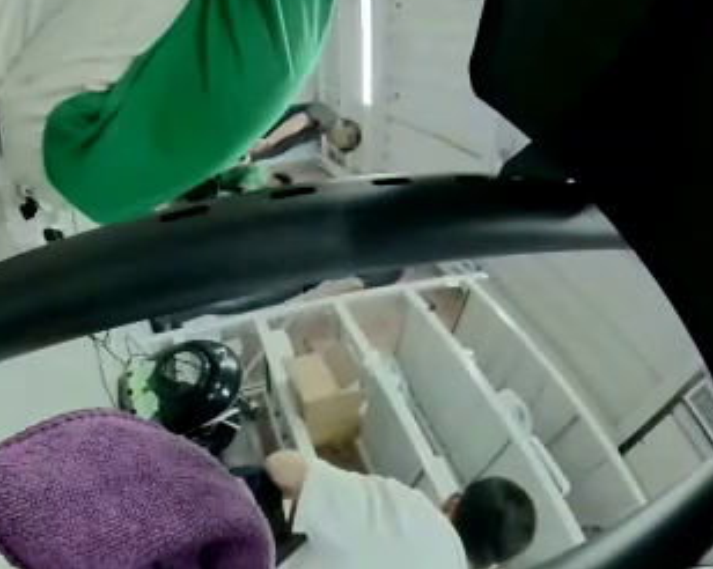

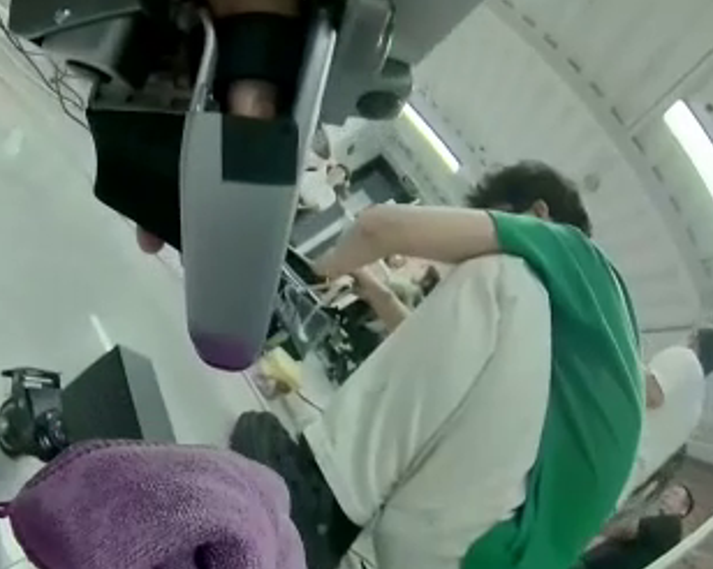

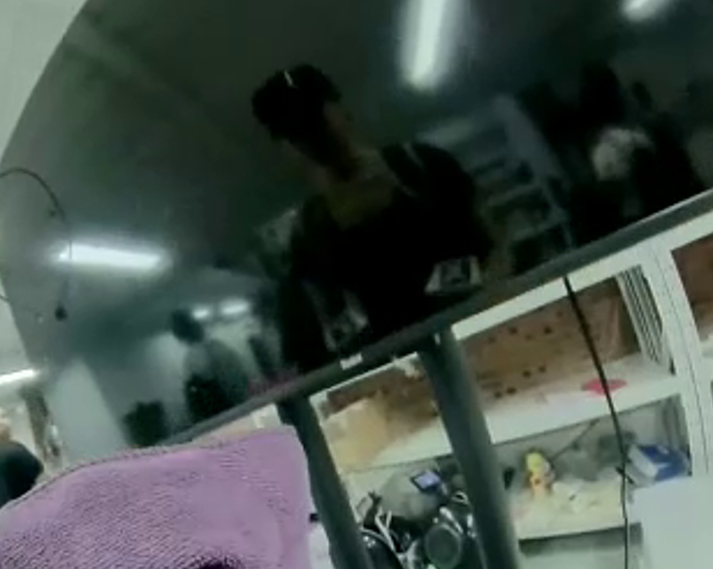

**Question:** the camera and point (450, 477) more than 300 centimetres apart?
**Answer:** No

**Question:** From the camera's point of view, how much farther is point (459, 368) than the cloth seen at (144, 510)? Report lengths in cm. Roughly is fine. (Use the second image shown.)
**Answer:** 37

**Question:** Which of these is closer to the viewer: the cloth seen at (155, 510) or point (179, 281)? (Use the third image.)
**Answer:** cloth seen at (155, 510)

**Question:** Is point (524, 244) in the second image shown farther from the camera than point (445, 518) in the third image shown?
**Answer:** No

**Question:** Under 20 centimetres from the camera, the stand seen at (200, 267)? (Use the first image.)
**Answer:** Yes

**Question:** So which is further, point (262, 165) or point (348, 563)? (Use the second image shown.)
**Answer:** point (348, 563)

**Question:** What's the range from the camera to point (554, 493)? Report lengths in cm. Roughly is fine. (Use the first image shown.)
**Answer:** 112

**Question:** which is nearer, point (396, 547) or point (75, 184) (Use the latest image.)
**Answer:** point (75, 184)

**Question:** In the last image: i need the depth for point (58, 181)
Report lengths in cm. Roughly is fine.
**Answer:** 45

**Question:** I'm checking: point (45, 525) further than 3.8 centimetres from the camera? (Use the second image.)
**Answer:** Yes

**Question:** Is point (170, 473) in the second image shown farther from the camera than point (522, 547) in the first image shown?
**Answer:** No

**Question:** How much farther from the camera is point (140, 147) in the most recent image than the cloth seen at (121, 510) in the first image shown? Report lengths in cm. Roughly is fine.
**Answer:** 33

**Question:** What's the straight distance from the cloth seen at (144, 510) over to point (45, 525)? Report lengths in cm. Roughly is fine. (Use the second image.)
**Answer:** 3

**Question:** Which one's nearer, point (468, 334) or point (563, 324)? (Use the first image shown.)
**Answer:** point (468, 334)

